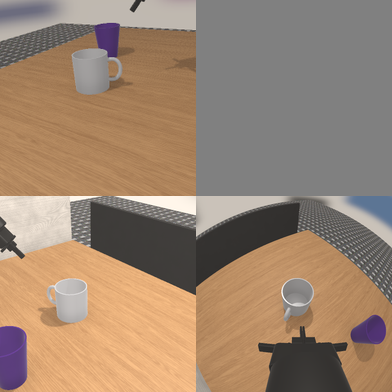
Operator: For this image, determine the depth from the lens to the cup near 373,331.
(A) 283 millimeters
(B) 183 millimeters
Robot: A
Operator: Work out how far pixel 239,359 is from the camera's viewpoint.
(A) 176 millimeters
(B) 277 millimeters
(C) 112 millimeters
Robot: B
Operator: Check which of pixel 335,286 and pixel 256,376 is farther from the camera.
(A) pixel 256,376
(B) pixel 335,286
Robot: B
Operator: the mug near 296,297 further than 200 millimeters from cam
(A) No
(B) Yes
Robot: B
